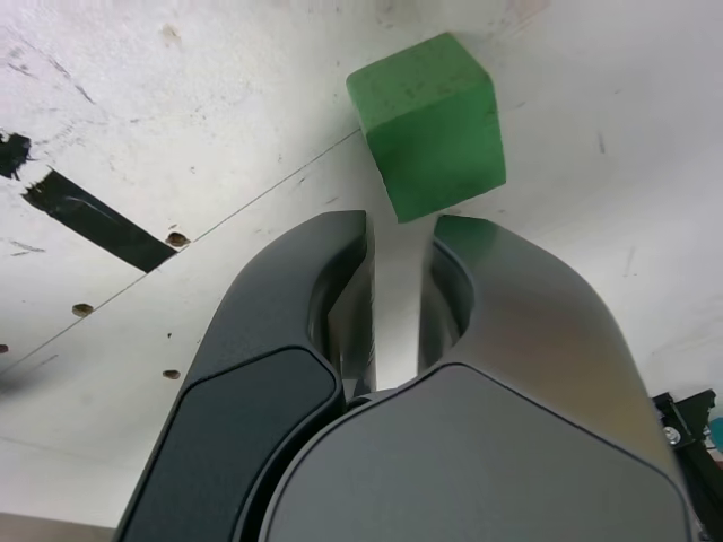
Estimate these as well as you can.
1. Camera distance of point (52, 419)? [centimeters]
about 26.6 cm
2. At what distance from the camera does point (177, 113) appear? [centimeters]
about 15.2 cm
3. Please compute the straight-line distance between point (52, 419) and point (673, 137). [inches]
about 14.5 in
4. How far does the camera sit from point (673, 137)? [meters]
about 0.200 m
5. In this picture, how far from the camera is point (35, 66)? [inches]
about 5.3 in
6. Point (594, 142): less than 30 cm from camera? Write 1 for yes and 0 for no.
1
